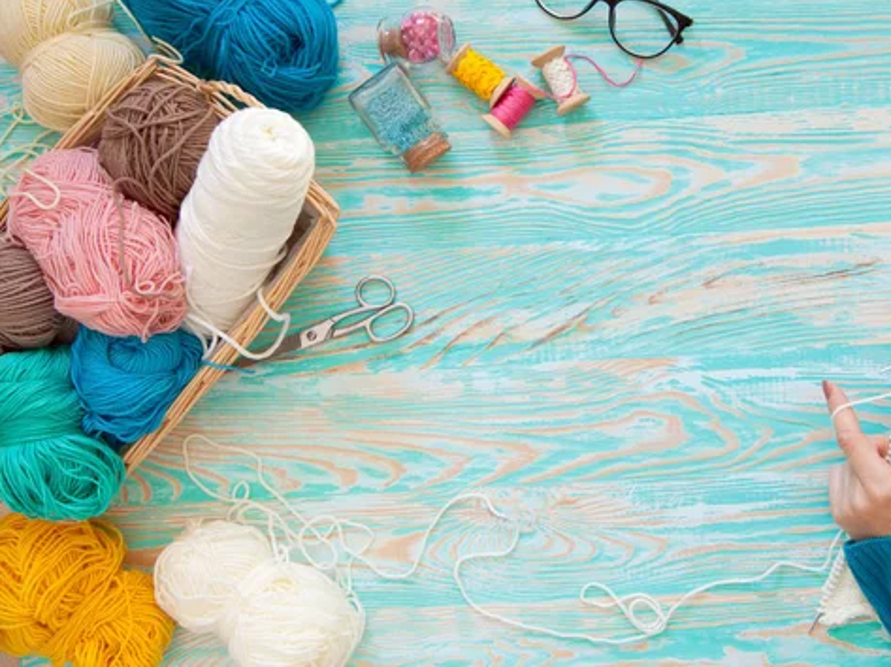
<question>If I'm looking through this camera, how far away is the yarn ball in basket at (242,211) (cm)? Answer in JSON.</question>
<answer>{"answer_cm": 109.7}</answer>
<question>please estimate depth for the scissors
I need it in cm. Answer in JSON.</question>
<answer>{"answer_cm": 124.3}</answer>
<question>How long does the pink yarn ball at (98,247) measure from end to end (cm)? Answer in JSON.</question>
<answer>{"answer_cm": 16.1}</answer>
